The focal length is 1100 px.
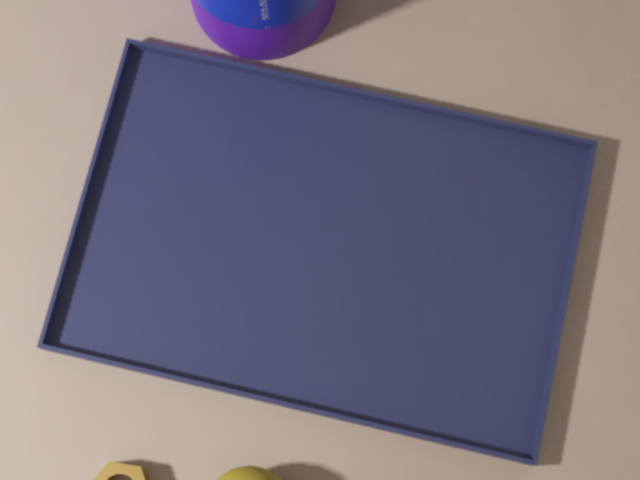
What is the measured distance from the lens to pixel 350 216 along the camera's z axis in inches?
21.20

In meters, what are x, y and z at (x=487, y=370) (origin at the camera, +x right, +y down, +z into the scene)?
(0.080, 0.062, 0.522)

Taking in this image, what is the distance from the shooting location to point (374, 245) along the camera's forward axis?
535 millimetres

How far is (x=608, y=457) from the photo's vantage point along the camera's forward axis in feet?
1.691

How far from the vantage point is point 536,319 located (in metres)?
0.527

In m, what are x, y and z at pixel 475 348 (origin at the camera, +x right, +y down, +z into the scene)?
(0.074, 0.052, 0.524)

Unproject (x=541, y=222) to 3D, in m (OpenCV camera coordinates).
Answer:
(0.109, -0.009, 0.537)

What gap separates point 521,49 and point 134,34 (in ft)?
0.652

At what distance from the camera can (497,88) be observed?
21.87 inches

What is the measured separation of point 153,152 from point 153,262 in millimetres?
56

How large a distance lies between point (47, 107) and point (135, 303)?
0.368 feet

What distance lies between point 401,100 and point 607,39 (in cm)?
11.3

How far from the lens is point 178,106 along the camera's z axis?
0.552 meters

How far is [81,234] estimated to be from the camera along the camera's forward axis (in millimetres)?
538

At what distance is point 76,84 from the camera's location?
558 mm

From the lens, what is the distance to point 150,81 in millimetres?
554

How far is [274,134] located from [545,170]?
136 millimetres

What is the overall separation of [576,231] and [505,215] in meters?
0.035
